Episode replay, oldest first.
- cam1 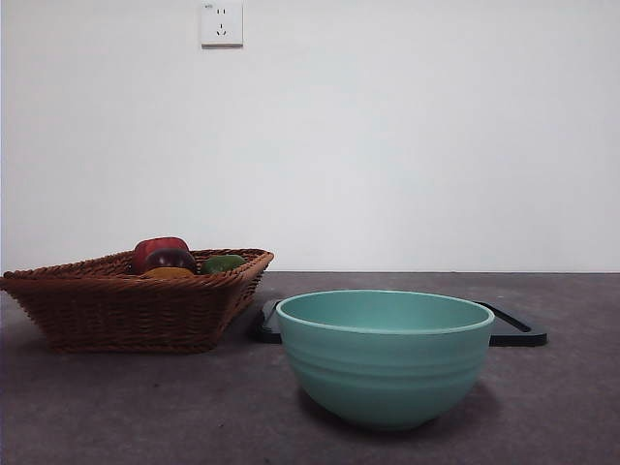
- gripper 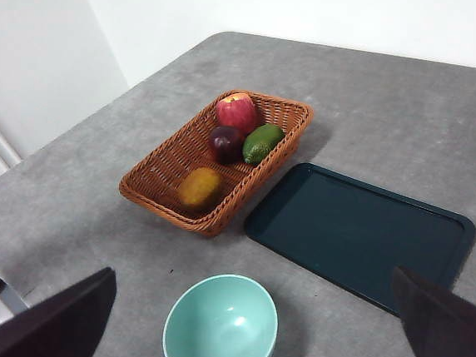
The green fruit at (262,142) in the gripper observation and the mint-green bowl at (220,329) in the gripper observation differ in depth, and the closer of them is the mint-green bowl.
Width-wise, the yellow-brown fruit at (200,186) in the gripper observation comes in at 7.1 centimetres.
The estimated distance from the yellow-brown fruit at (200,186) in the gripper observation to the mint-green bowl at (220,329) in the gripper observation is 19.6 centimetres.
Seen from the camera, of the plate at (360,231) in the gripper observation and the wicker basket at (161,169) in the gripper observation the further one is the wicker basket.
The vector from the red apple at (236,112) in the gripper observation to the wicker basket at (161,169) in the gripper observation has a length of 15.5 centimetres.
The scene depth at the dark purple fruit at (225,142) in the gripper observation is 58.8 centimetres.
